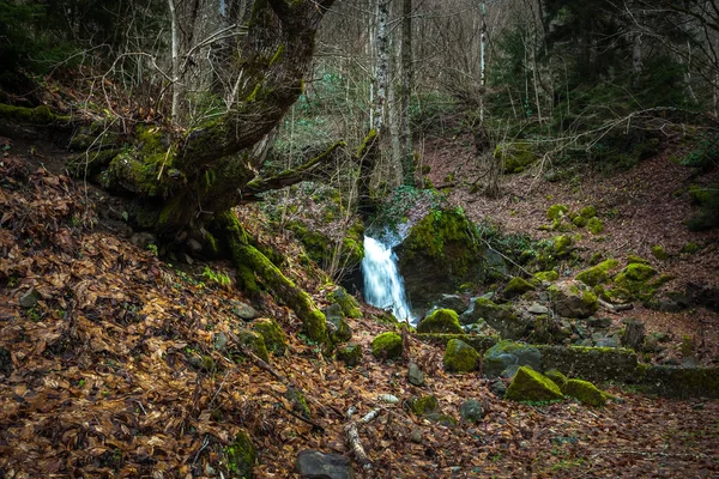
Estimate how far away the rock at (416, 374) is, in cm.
645.1
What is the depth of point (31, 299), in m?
3.791
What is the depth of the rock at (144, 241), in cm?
543.4
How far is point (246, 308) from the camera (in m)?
5.742
